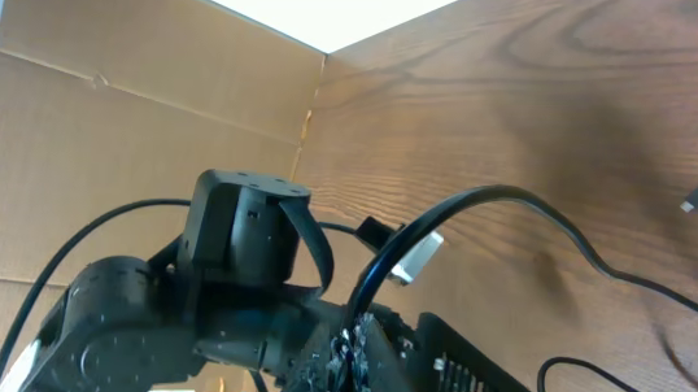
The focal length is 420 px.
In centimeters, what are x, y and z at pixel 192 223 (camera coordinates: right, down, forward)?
(-9.4, 1.7, 24.9)

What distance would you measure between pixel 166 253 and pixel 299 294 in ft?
0.316

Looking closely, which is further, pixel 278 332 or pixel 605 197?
pixel 605 197

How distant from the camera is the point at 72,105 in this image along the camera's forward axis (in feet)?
2.404

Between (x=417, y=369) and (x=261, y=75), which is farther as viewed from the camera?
(x=261, y=75)

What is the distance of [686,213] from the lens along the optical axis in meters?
0.327

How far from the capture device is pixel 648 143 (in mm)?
362

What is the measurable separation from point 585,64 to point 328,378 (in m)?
0.456

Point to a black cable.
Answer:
[494,194]

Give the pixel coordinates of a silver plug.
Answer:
[415,256]

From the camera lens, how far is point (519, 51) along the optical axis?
1.643ft

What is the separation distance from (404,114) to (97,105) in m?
0.552

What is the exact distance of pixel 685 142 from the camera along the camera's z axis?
0.340 m

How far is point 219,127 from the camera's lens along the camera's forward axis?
86.7 cm

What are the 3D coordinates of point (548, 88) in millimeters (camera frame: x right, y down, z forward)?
(212, -114, 457)

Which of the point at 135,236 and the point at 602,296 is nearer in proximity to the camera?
the point at 602,296

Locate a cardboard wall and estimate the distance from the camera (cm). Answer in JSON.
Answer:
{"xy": [120, 118], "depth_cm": 77.4}

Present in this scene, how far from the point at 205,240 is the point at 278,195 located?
5.0cm

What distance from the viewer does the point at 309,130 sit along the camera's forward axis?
37.23 inches

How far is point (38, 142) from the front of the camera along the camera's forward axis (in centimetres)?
71.4
